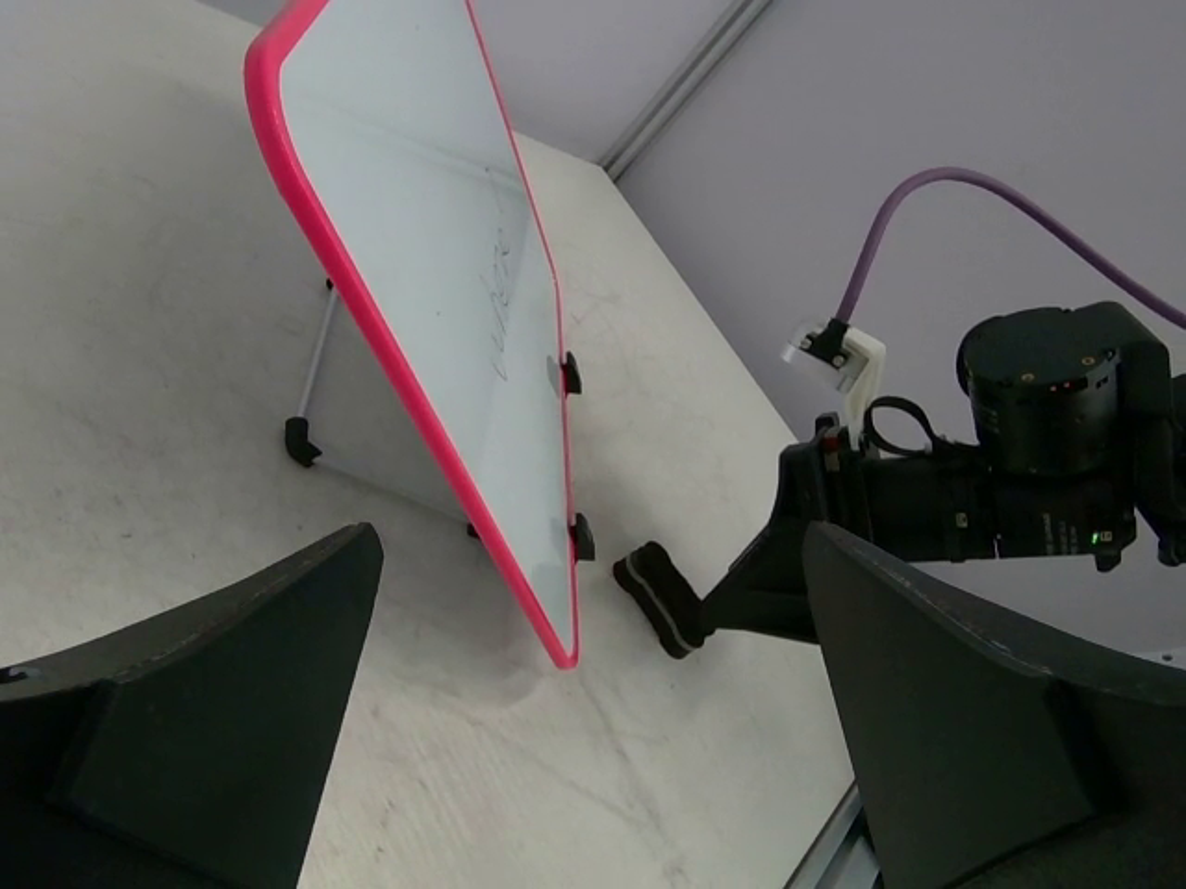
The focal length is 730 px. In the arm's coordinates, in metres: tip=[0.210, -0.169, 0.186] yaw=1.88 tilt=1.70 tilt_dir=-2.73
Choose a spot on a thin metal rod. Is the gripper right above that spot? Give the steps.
Thin metal rod: at (323, 332)
Going straight down, the gripper lands at: (257, 822)
Gap right in the image ≈ -0.054 m, ignoring height (the point only appears right of the landing spot because of the viewpoint)
Gap up in the image ≈ 0.254 m
Image right, in the arm's axes = (cos(yaw), sin(yaw)) = (cos(1.88), sin(1.88)) = (-0.304, 0.953)
Image up, in the arm's axes = (-sin(yaw), cos(yaw)) = (-0.953, -0.304)
Move = gap right · image right + gap up · image up = -0.054 · (-0.304, 0.953) + 0.254 · (-0.953, -0.304) = (-0.226, -0.129) m
Target = tip + move = (0.210, -0.169) + (-0.226, -0.129) = (-0.016, -0.298) m
Length of the move = √((-0.226)² + (-0.129)²) = 0.260 m
Lined up (within 0.02 m)? 0.260 ≥ 0.02, so no
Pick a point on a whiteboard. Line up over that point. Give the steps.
Whiteboard: at (384, 137)
Going straight down, the gripper lands at: (257, 822)
Gap right in the image ≈ -0.075 m, ignoring height (the point only appears right of the landing spot because of the viewpoint)
Gap up in the image ≈ 0.145 m
Image right, in the arm's axes = (cos(yaw), sin(yaw)) = (cos(1.88), sin(1.88)) = (-0.304, 0.953)
Image up, in the arm's axes = (-sin(yaw), cos(yaw)) = (-0.953, -0.304)
Move = gap right · image right + gap up · image up = -0.075 · (-0.304, 0.953) + 0.145 · (-0.953, -0.304) = (-0.115, -0.116) m
Target = tip + move = (0.210, -0.169) + (-0.115, -0.116) = (0.095, -0.285) m
Length of the move = √((-0.115)² + (-0.116)²) = 0.163 m
Lined up already (within 0.02 m)? 0.163 ≥ 0.02, so no
